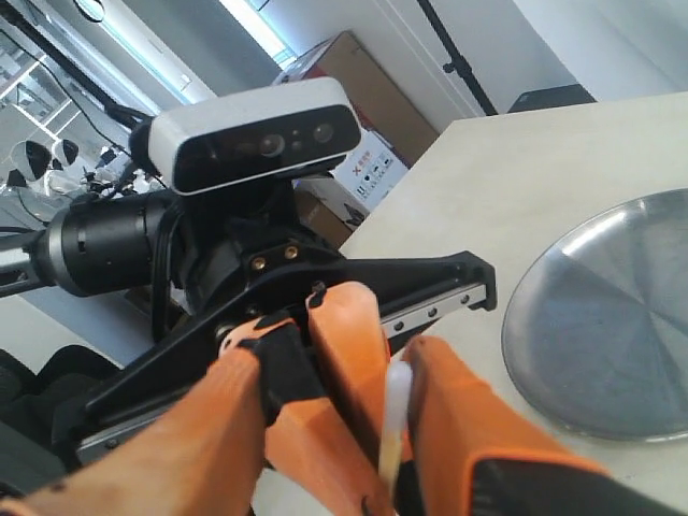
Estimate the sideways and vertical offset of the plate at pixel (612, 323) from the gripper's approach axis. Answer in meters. right: 0.247 m, down: 0.170 m
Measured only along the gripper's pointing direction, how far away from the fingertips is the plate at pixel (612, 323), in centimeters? approximately 31.8 cm
